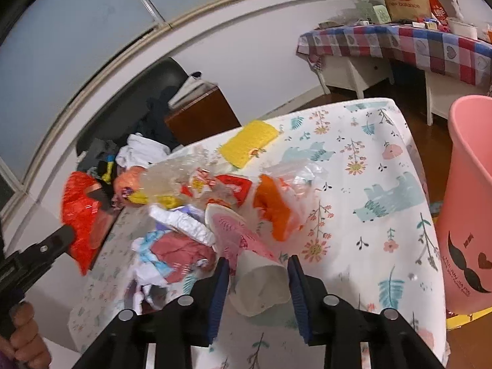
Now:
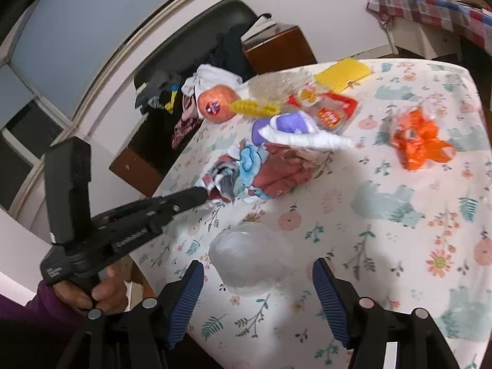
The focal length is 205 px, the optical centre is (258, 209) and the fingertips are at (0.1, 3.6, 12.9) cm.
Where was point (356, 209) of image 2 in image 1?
[248, 316]
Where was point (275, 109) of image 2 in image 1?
[170, 200]
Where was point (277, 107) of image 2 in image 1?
[172, 198]
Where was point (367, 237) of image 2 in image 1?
[260, 348]
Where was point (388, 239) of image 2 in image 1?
[283, 349]
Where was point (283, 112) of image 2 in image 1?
[177, 203]
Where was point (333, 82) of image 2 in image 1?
[234, 156]
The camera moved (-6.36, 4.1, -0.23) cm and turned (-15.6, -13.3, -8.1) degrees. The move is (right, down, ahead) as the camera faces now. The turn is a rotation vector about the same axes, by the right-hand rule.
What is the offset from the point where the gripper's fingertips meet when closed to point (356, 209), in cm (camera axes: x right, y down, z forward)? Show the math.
Same point in image 1: (248, 316)
Lens distortion: too large to triangulate
Depth by eye ≈ 15.8 cm
Right of the camera ≈ 8.2 cm
Down from the camera ≈ 0.0 cm
Offset = (right, down, depth) - fingertips = (8.2, 0.0, 15.8) - (0.1, 3.6, 12.9) = (8.1, -3.6, 2.9) cm
Would the fingertips close on that exact spot? no
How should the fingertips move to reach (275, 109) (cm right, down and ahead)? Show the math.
Same point in image 1: (170, 200)
Lens distortion: too large to triangulate
Depth by eye ≈ 22.9 cm
Right of the camera ≈ 2.2 cm
Down from the camera ≈ -12.3 cm
Offset = (right, down, depth) - fingertips = (2.2, -12.3, 22.9) - (0.1, 3.6, 12.9) = (2.1, -15.9, 10.0) cm
Would the fingertips close on that exact spot? no
